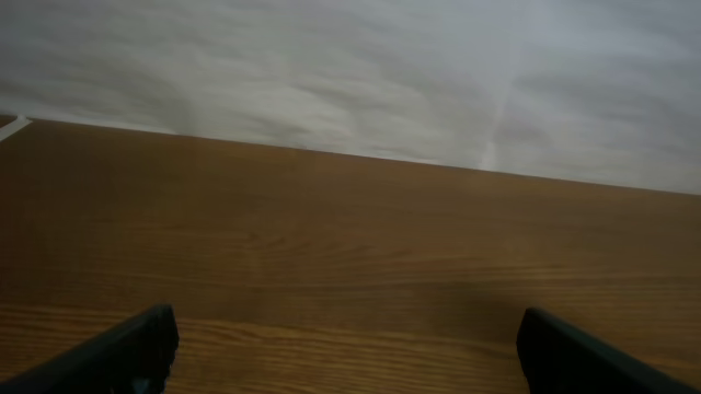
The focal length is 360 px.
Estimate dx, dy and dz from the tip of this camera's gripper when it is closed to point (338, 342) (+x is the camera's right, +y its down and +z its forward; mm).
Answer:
(-3, 87, 205)

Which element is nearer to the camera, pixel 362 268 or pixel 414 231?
pixel 362 268

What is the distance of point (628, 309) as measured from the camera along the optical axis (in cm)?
37.5

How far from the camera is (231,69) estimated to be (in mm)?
583

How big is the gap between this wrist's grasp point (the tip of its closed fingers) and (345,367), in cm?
21.0

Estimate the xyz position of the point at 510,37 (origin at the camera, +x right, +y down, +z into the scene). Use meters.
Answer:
(0.263, -0.250, 0.551)

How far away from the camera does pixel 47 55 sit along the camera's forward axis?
1.886ft

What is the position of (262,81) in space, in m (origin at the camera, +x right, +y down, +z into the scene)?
(-0.134, -0.195, 0.593)

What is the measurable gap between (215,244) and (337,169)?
0.26 m

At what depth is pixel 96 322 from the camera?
293 mm

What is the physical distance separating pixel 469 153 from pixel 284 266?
16.98 inches

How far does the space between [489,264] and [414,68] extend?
0.34 m

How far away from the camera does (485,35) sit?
0.55 metres

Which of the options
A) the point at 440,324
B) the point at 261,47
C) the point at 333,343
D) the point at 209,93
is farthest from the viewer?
the point at 209,93

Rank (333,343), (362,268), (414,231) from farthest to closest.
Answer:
(414,231) > (362,268) > (333,343)

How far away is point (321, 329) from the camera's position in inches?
12.24

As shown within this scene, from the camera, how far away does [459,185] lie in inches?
23.40

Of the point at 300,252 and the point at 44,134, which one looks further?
the point at 44,134

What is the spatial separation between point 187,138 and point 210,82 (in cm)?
11.3

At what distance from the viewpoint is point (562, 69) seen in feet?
1.88

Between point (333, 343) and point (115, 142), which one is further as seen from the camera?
point (115, 142)

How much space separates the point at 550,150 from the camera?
64.4 centimetres

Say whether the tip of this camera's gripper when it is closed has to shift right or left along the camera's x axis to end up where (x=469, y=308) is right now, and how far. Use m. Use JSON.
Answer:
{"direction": "right", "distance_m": 0.126}

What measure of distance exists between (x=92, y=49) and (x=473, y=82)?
62.5 centimetres

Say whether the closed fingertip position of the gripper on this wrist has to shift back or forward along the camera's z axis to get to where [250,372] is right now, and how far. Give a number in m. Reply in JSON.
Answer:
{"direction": "forward", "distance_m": 0.173}

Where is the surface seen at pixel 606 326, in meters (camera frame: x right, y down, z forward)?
(0.262, 0.128, 0.349)

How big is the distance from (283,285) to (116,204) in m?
0.25
